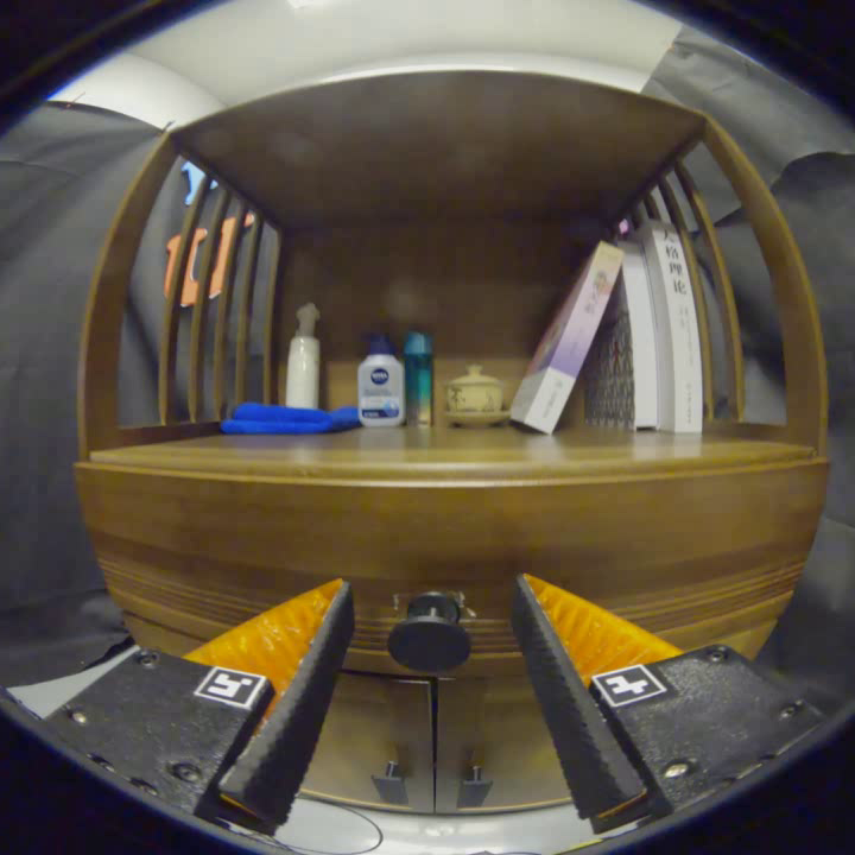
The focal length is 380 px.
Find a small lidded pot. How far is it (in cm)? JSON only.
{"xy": [475, 396], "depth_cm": 44.7}
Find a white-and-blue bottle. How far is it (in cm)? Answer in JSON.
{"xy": [380, 386], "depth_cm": 49.2}
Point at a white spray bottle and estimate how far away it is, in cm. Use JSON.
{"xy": [304, 371], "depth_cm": 49.2}
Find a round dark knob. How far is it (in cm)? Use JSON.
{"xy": [431, 634], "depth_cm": 14.2}
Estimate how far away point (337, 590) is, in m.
0.137
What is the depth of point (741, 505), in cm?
17.3
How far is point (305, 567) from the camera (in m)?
0.188
